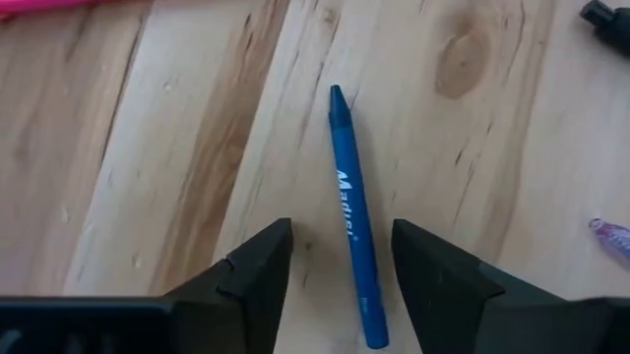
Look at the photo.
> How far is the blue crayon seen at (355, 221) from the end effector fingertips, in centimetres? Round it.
1 cm
